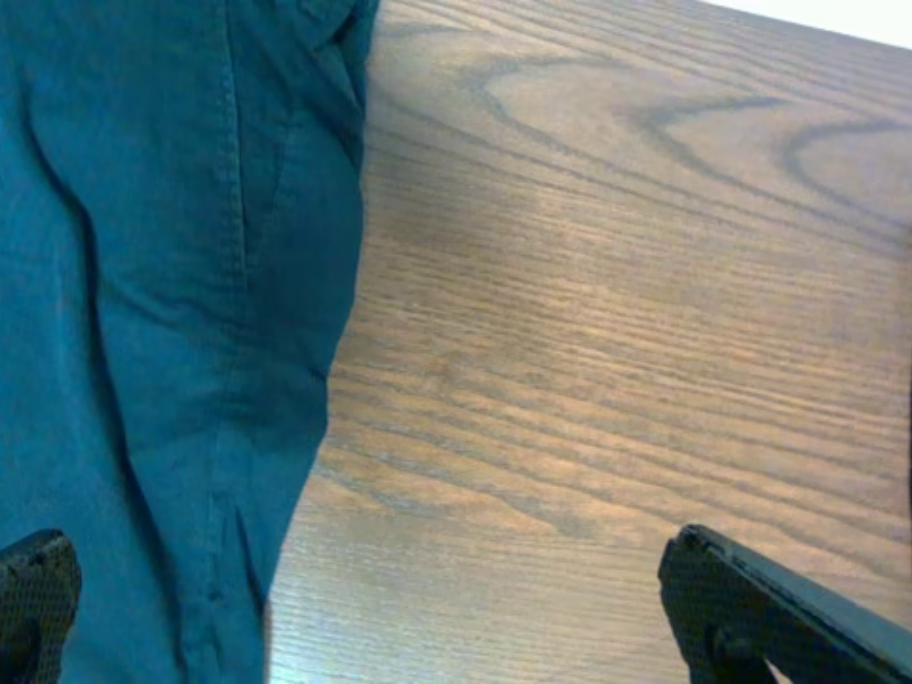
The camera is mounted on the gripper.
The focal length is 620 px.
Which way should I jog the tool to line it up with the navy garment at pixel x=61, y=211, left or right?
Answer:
Left.
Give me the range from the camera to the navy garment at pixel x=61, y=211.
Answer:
0.245 m.
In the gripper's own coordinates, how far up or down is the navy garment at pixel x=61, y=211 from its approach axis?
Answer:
Up by 0.011 m.
